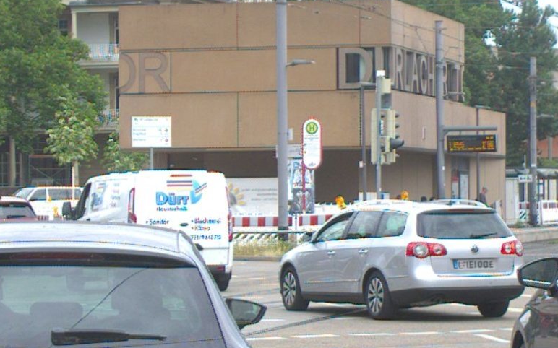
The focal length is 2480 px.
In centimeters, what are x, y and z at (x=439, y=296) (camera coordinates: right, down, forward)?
(196, 149, 3031)

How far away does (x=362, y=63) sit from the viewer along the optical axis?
79.2 metres

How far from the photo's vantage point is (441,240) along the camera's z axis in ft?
98.8

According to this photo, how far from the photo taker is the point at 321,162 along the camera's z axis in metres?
69.8

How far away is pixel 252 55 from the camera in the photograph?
80063mm

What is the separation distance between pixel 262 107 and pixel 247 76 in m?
1.11

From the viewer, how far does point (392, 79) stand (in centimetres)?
7908

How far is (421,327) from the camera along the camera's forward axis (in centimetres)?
2863

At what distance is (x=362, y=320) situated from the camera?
1179 inches

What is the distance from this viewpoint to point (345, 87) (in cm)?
7934

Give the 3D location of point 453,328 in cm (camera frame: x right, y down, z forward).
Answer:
(201, 176, 2850)

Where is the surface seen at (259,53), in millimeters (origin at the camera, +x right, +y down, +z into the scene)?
(-619, -3865, 80036)

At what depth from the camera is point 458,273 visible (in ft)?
98.4

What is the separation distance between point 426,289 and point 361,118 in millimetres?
48934
